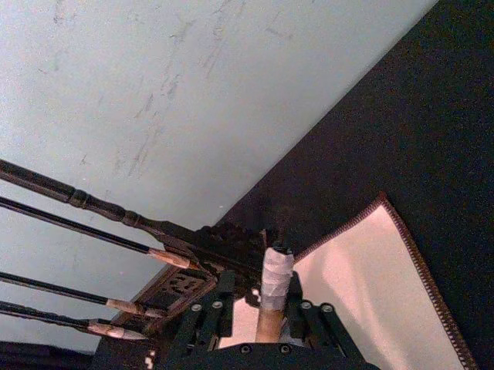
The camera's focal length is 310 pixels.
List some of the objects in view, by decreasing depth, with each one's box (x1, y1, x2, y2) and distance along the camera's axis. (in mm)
- calligraphy brush: [0, 301, 147, 340]; 376 mm
- calligraphy brush: [0, 272, 166, 318]; 336 mm
- calligraphy brush: [0, 197, 201, 270]; 266 mm
- white cloth mat: [221, 196, 477, 370]; 221 mm

